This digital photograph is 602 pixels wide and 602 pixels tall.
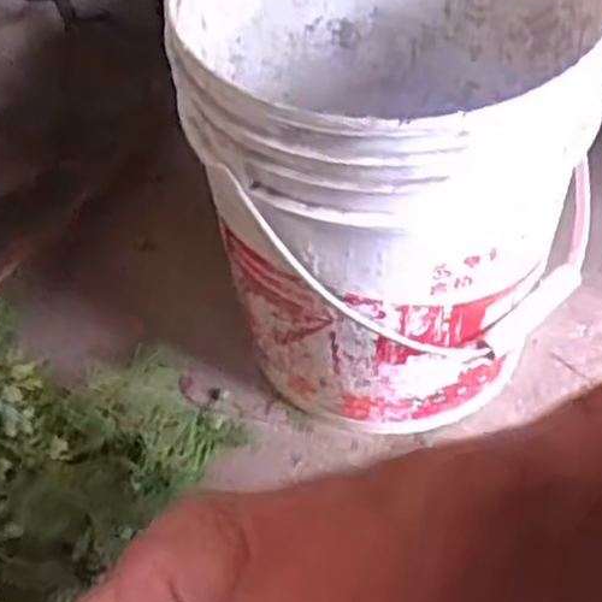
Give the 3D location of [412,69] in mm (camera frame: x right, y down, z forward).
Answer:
(92, -191, 745)

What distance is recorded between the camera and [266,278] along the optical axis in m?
0.65

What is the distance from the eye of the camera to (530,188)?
564 millimetres

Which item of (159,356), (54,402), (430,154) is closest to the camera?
(430,154)

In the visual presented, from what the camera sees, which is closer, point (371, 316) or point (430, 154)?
point (430, 154)

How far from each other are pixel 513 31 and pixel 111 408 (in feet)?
1.39

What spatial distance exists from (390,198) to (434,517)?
36.8 centimetres

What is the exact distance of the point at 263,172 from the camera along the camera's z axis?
54.9 centimetres

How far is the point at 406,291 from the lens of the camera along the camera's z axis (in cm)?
60.8

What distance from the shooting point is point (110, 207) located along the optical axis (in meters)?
0.91

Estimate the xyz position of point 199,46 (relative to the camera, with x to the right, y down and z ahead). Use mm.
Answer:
(-71, -179, 638)

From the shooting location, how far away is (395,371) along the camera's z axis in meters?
0.69

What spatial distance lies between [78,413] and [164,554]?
0.54 meters

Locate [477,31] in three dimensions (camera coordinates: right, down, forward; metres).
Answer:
(0.137, -0.209, 0.700)

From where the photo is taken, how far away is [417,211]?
541 millimetres

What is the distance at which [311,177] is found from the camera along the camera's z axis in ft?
1.74

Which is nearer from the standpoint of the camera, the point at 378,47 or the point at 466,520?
the point at 466,520

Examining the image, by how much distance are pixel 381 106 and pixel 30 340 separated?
14.75 inches

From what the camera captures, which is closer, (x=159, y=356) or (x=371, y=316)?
(x=371, y=316)

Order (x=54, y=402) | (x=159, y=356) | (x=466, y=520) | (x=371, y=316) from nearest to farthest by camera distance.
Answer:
(x=466, y=520), (x=371, y=316), (x=54, y=402), (x=159, y=356)

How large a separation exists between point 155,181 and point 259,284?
283mm

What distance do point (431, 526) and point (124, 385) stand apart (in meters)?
0.59

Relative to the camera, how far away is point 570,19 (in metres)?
0.62
